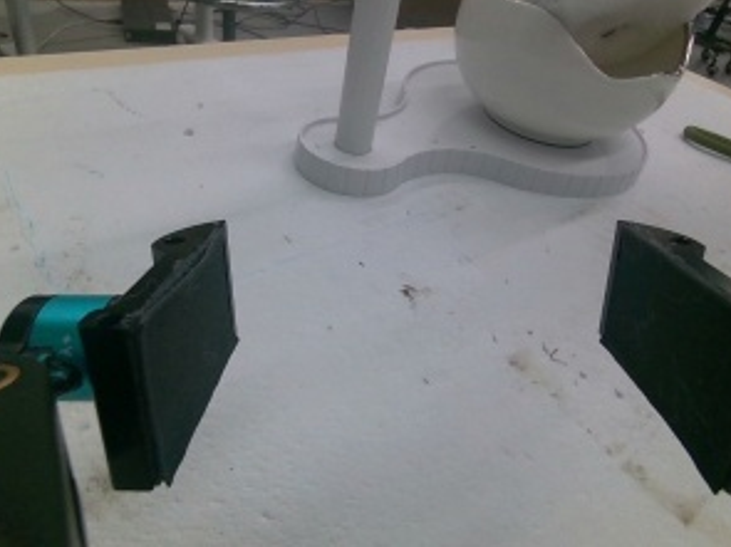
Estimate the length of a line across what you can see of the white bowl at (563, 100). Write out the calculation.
Real span ≈ 12.5 cm
Edge pixels: (456, 22), (662, 103)
Span in pixels = √((662 - 456)² + (103 - 22)²) = 221 px
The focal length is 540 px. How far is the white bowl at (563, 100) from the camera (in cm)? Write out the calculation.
Distance from the camera = focal length · real span / span in pixels = 540 · 12.5 / 221 = 30.5 cm
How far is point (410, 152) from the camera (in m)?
0.295
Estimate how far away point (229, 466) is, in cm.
15.3
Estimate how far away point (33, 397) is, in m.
0.061
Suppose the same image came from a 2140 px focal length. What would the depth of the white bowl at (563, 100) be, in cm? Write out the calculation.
Distance from the camera = focal length · real span / span in pixels = 2140 · 12.5 / 221 = 121.0 cm
